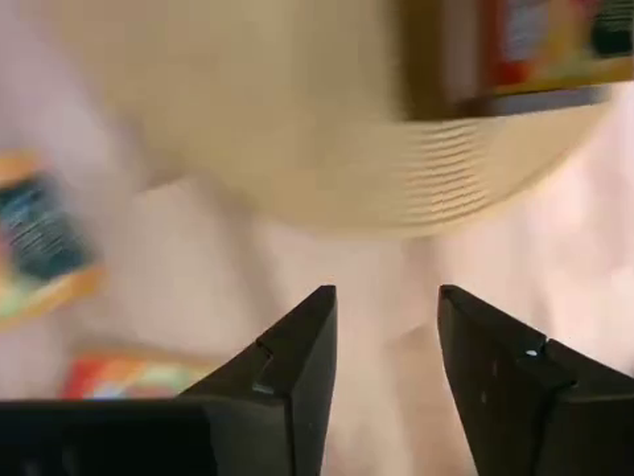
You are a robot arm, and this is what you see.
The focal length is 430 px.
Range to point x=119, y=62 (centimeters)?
approx. 18.3 centimeters
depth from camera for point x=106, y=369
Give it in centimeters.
approx. 20.7 centimeters
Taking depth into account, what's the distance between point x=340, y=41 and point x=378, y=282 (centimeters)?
approx. 12.9 centimeters
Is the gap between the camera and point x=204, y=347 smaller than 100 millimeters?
no
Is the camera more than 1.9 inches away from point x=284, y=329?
yes
